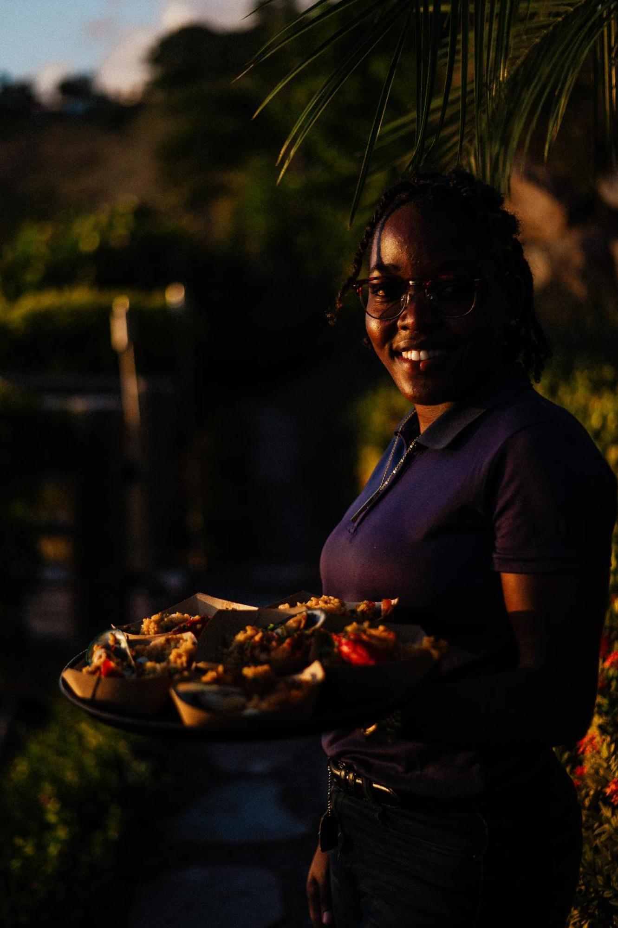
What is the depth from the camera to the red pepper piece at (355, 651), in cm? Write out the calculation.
Edges: (334, 644), (376, 661)
Physical size parallel to the image plane ≈ 6.9 cm
Apparent size = √((376 − 334)² + (661 − 644)²) = 45 px
Focal length ≈ 960 px
Distance = focal length × physical size ÷ apparent size = 960 × 6.9 ÷ 45 = 147.2 cm
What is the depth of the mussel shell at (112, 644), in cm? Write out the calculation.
Edges: (86, 661), (134, 661)
Physical size parallel to the image plane ≈ 8.2 cm
Apparent size = 134 − 86 = 48 px
Distance = focal length × physical size ÷ apparent size = 960 × 8.2 ÷ 48 = 164.0 cm
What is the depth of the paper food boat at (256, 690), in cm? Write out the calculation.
Edges: (169, 690), (322, 684)
Physical size parallel to the image plane ≈ 22.0 cm
Apparent size = √((322 − 169)² + (690 − 684)²) = 153 px
Distance = focal length × physical size ÷ apparent size = 960 × 22.0 ÷ 153 = 138.0 cm
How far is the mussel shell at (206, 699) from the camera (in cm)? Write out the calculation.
Edges: (174, 692), (247, 701)
Physical size parallel to the image plane ≈ 10.8 cm
Apparent size = √((247 − 174)² + (701 − 692)²) = 74 px
Distance = focal length × physical size ÷ apparent size = 960 × 10.8 ÷ 74 = 140.1 cm
